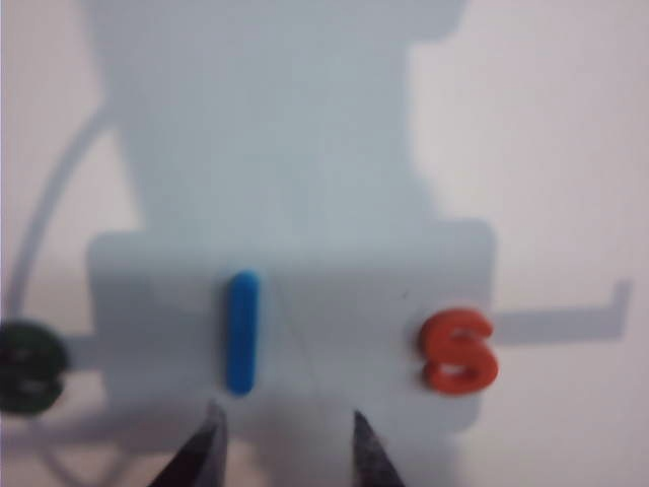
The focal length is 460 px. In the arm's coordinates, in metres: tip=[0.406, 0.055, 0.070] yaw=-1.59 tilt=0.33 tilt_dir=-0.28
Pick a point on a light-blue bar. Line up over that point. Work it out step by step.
Light-blue bar: pixel (240, 329)
Going straight down, the gripper lands at: (289, 350)
Error right in the picture ≈ -0.013 m
Error up in the picture ≈ 0.009 m
Picture right, in the arm's axes = (cos(yaw), sin(yaw)) = (cos(-1.59), sin(-1.59)) = (-0.019, -1.000)
Picture up, in the arm's axes = (-sin(yaw), cos(yaw)) = (1.000, -0.019)
Move = error right · picture right + error up · picture up = -0.013 · (-0.019, -1.000) + 0.009 · (1.000, -0.019) = (0.009, 0.013) m
New position = tip + move = (0.406, 0.055) + (0.009, 0.013) = (0.415, 0.068) m
Distance to move = √(0.009² + 0.013²) = 0.016 m
Lined up already (within 0.02 m)? 0.016 < 0.02, so yes
